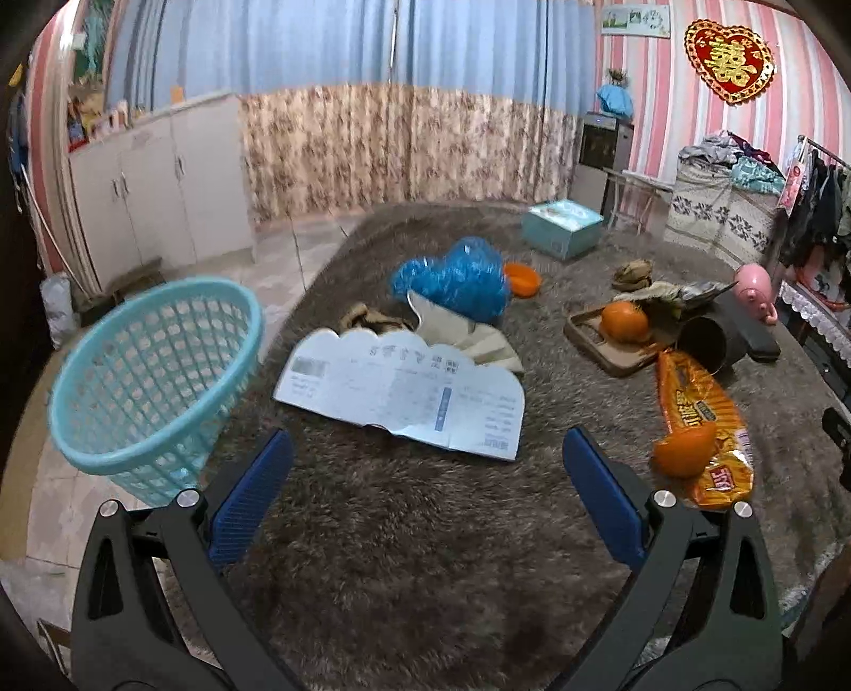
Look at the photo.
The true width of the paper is 5.5 centimetres.
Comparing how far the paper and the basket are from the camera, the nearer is the paper.
